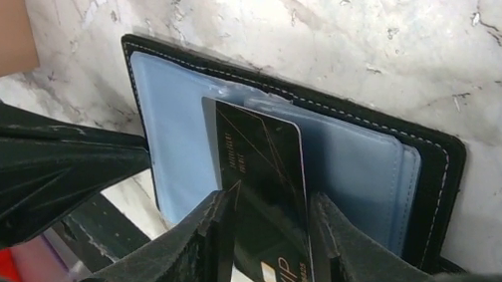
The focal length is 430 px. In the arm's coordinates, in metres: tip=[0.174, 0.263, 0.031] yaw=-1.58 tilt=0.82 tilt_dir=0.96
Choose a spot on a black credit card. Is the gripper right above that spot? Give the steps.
Black credit card: pixel (256, 143)
Going straight down, the gripper lands at: (286, 191)
Error right in the image ≈ -0.013 m
Error up in the image ≈ 0.015 m
Image right, in the arm's axes = (cos(yaw), sin(yaw)) = (cos(-1.58), sin(-1.58)) = (-0.009, -1.000)
Image up, in the arm's axes = (-sin(yaw), cos(yaw)) = (1.000, -0.009)
Move = error right · image right + error up · image up = -0.013 · (-0.009, -1.000) + 0.015 · (1.000, -0.009) = (0.015, 0.013) m
New position = tip + move = (0.174, 0.263) + (0.015, 0.013) = (0.189, 0.276) m
Distance to move = √(0.015² + 0.013²) = 0.01985 m
Lined up (within 0.02 m)? 0.01985 < 0.02, so yes
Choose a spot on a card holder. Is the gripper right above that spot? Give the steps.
Card holder: pixel (226, 83)
Going straight down, the gripper lands at: (286, 191)
Error right in the image ≈ -0.033 m
Error up in the image ≈ 0.033 m
Image right, in the arm's axes = (cos(yaw), sin(yaw)) = (cos(-1.58), sin(-1.58)) = (-0.009, -1.000)
Image up, in the arm's axes = (-sin(yaw), cos(yaw)) = (1.000, -0.009)
Move = error right · image right + error up · image up = -0.033 · (-0.009, -1.000) + 0.033 · (1.000, -0.009) = (0.033, 0.033) m
New position = tip + move = (0.174, 0.263) + (0.033, 0.033) = (0.207, 0.296) m
Distance to move = √(0.033² + 0.033²) = 0.047 m
Lined up (within 0.02 m)? 0.047 ≥ 0.02, so no
